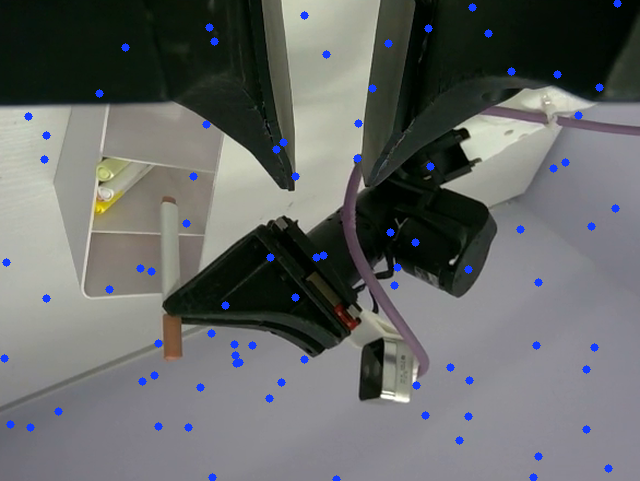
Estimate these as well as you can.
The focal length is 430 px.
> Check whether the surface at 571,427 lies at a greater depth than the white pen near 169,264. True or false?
true
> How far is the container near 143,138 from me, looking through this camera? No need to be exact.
332 millimetres
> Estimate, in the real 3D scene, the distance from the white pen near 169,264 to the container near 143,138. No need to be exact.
110 millimetres
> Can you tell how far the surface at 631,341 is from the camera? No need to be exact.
799 millimetres
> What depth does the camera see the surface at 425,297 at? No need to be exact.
811 millimetres
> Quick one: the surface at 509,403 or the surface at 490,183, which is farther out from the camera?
the surface at 490,183
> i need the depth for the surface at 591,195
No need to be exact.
881 millimetres
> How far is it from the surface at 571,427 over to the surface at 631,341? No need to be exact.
252 millimetres
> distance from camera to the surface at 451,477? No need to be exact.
595 millimetres
